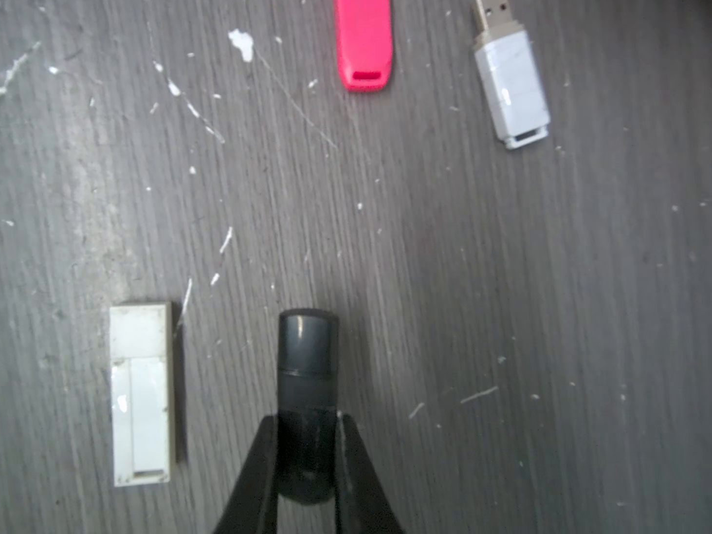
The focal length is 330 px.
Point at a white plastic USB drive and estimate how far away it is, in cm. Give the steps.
Pixel: (504, 56)
Edge pixels: (480, 76), (534, 61)
Size in pixels = √((534 − 480)² + (76 − 61)²) = 56 px
Real size ≈ 2.0 cm
Distance = focal length × real size ÷ size in pixels = 330 × 2.0 ÷ 56 = 11.8 cm
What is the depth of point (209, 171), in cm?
11.5
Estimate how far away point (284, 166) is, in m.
0.119
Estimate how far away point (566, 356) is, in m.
0.134
